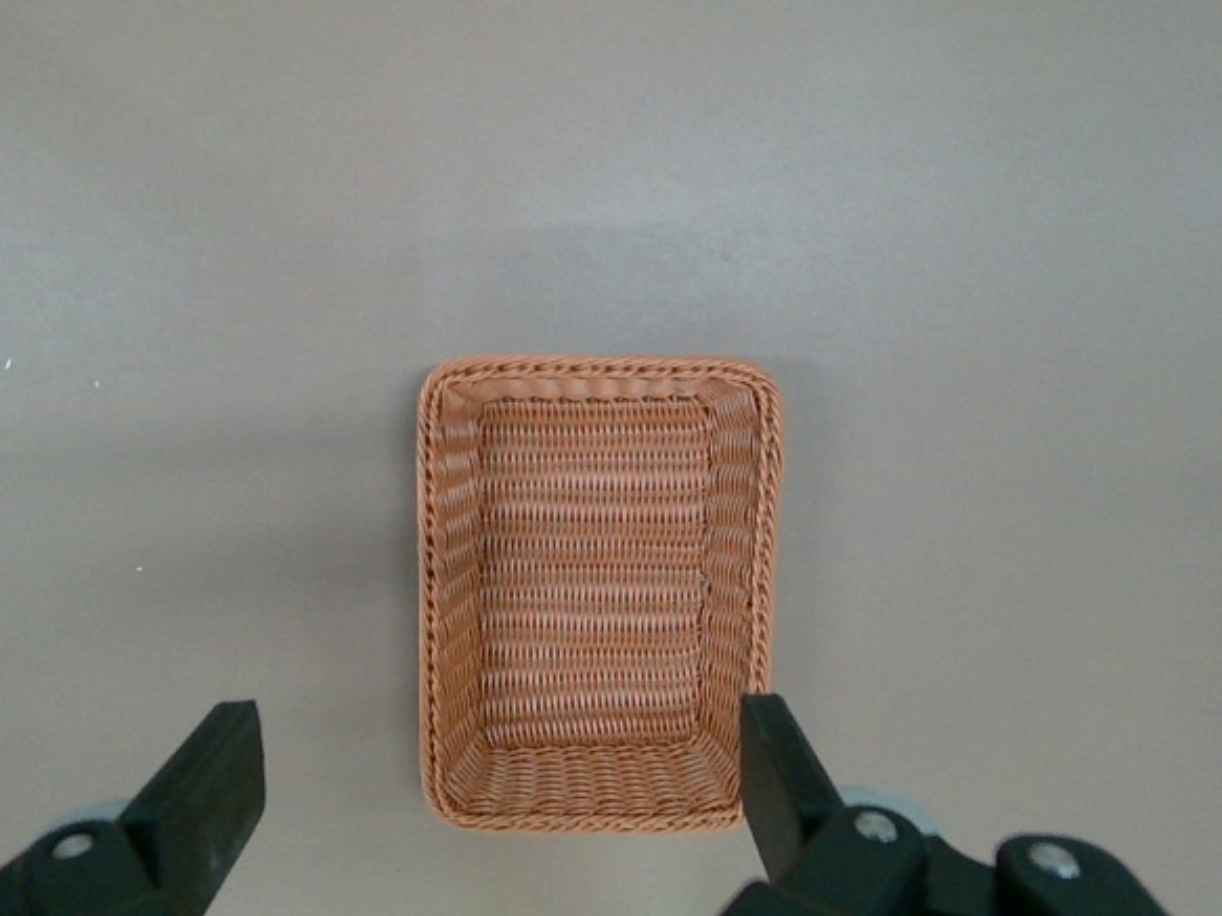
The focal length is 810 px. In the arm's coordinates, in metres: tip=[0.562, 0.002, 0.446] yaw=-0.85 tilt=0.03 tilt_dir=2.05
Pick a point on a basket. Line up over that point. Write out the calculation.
Basket: at (600, 491)
Going straight down, the gripper lands at: (555, 433)
Error right in the picture ≈ 0.033 m
Error up in the picture ≈ -0.044 m
Picture right, in the arm's axes = (cos(yaw), sin(yaw)) = (cos(-0.85), sin(-0.85)) = (0.660, -0.751)
Picture up, in the arm's axes = (-sin(yaw), cos(yaw)) = (0.751, 0.660)
Move = error right × picture right + error up × picture up = 0.033 × (0.660, -0.751) + (-0.044) × (0.751, 0.660) = (-0.011, -0.054) m
Target = tip + move = (0.562, 0.002) + (-0.011, -0.054) = (0.551, -0.052) m
Length of the move = √((-0.011)² + (-0.054)²) = 0.055 m
Lined up to begin with (within 0.02 m)? 0.055 ≥ 0.02, so no
